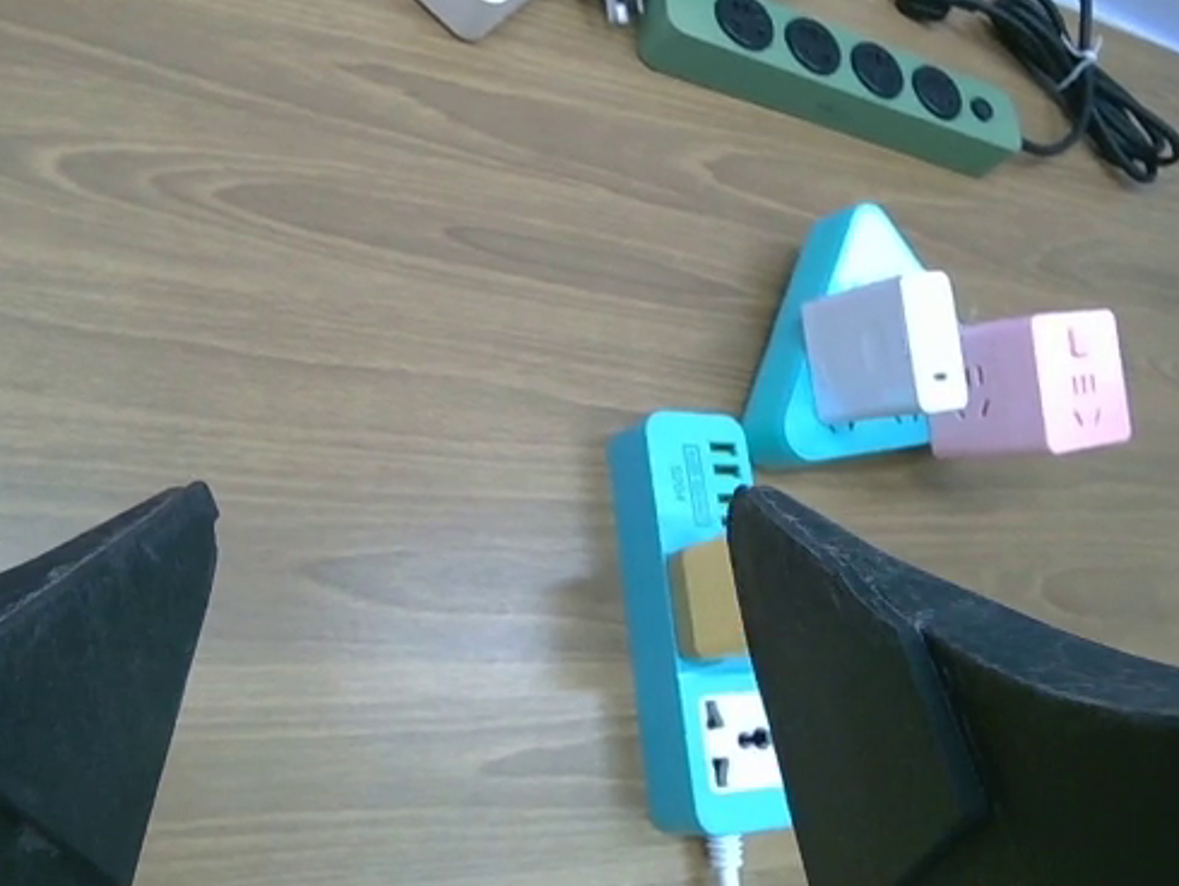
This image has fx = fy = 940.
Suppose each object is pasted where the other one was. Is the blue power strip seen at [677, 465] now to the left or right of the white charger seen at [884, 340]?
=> right
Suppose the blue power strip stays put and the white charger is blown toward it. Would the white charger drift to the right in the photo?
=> no
